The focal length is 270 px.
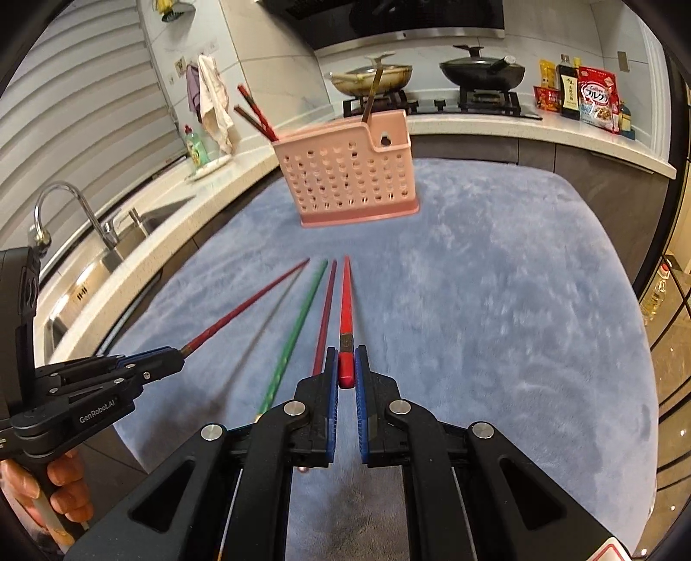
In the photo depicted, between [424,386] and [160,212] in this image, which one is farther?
[160,212]

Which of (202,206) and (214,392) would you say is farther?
(202,206)

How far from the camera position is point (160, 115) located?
76.8 cm

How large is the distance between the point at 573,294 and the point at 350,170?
313mm

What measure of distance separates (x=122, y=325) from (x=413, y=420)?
521 millimetres

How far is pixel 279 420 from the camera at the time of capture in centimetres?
7.1

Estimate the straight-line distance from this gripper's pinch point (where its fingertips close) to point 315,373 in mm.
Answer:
108

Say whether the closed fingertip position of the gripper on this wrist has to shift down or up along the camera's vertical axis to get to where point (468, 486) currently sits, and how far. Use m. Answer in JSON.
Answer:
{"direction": "down", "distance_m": 0.020}

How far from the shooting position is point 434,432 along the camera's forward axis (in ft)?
0.217

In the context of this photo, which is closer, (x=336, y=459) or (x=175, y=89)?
(x=336, y=459)

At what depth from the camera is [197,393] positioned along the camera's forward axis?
0.774ft

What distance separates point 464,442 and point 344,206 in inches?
13.99

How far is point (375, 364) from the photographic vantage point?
22.3 cm

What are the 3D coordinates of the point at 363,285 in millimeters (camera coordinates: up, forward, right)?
(6, 293, 18)

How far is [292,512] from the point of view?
14.3cm

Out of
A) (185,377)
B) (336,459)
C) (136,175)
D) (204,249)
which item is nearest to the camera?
(336,459)

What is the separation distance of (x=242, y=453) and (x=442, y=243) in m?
0.307

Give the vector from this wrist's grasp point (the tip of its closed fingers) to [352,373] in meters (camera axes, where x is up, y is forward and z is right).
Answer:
(0.000, -0.014, 0.001)

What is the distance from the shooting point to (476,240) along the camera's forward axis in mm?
302

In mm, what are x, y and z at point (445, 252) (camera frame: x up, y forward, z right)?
(44, 298, 116)

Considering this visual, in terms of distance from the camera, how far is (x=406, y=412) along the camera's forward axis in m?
0.075

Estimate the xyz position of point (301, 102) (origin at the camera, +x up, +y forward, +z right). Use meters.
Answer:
(0.825, 0.955, -0.200)

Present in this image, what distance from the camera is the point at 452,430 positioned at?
7.1 centimetres

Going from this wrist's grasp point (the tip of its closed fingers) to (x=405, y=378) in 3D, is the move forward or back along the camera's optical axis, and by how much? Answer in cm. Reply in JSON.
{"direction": "forward", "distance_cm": 7.7}

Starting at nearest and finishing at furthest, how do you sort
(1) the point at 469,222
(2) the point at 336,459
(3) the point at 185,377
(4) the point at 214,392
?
(2) the point at 336,459 < (4) the point at 214,392 < (3) the point at 185,377 < (1) the point at 469,222

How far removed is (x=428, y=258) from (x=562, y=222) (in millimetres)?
228

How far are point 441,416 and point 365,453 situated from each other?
5.39 inches
